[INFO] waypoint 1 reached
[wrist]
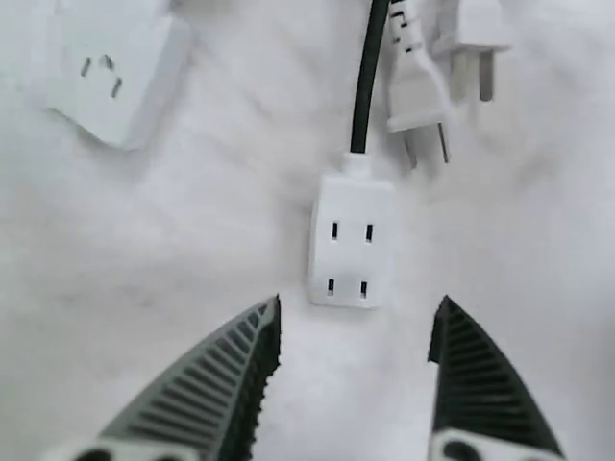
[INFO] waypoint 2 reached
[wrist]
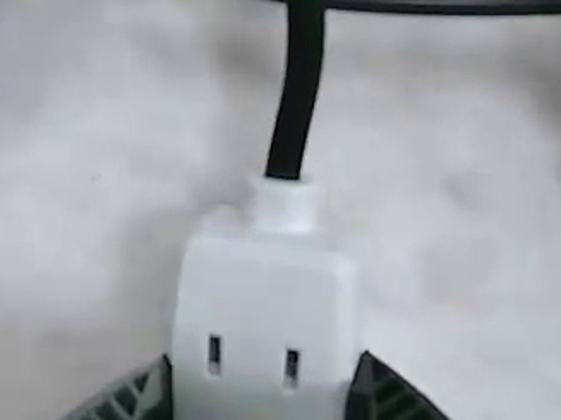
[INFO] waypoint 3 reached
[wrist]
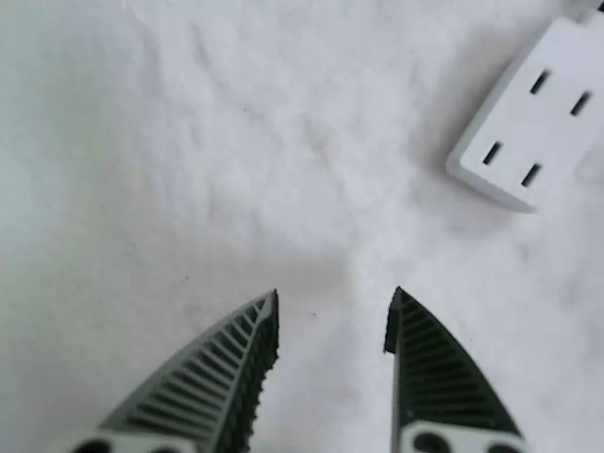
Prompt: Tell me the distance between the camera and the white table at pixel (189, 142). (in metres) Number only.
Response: 0.137

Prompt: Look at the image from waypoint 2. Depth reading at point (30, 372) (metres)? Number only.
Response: 0.127

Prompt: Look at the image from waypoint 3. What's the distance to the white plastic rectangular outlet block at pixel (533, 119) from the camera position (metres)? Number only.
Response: 0.115

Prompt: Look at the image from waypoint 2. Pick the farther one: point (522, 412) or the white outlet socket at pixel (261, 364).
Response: point (522, 412)

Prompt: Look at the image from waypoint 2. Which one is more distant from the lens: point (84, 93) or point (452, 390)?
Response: point (452, 390)

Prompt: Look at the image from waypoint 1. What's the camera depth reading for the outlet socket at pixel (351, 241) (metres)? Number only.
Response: 0.152

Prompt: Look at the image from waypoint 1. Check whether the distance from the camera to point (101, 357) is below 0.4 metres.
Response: Yes

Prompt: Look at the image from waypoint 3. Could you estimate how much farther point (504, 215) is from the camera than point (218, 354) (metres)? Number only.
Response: 0.024

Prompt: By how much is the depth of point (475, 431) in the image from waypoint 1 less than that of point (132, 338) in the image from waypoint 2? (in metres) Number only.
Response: 0.046

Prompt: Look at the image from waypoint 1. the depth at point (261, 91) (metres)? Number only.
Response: 0.140

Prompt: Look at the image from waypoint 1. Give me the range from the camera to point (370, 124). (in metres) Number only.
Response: 0.143

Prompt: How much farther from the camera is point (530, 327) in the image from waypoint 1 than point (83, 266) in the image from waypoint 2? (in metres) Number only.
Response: 0.051

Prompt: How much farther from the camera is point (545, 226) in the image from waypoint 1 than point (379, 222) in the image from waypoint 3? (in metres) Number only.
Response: 0.025

